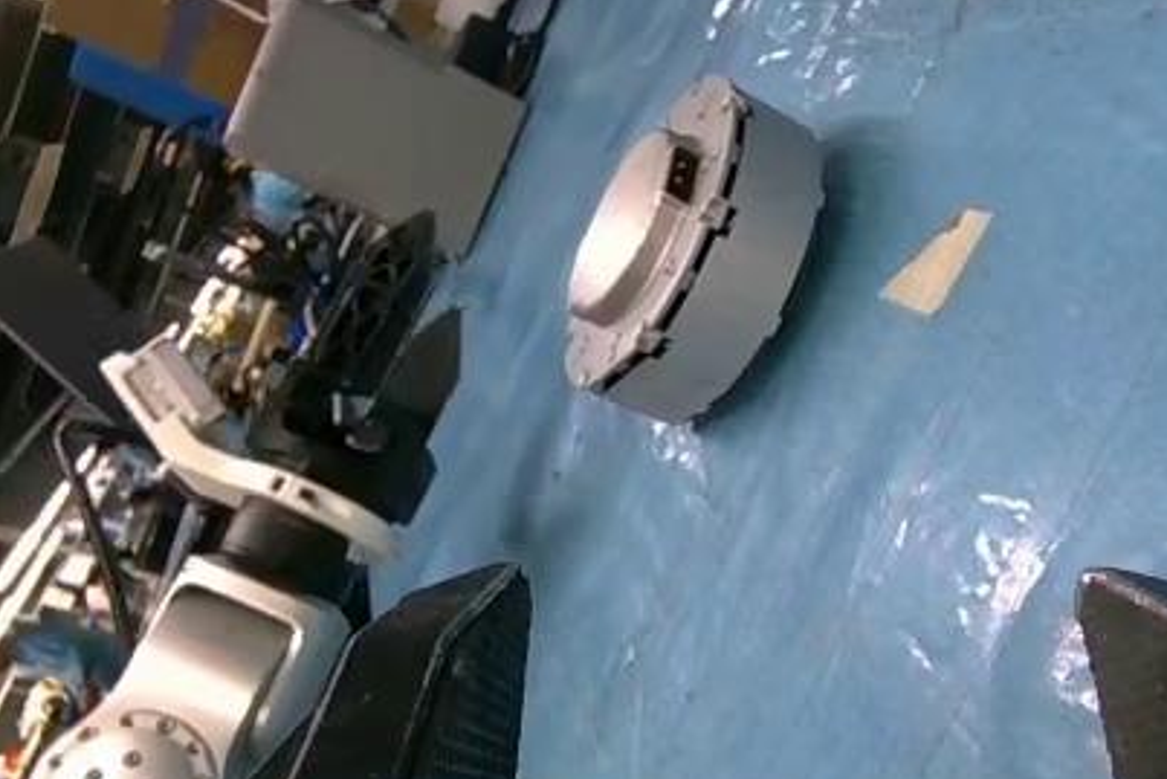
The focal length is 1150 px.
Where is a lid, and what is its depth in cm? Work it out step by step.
Location: (638, 236)
Edge pixels: (626, 406), (761, 102)
Apparent size = sqrt((761 - 626)^2 + (406 - 102)^2) = 333 px
Real size ≈ 8.5 cm
Distance = focal length * real size / apparent size = 1150 * 8.5 / 333 = 29.4 cm
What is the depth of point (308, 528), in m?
0.407
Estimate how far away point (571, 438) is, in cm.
43.2
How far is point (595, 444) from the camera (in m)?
0.407
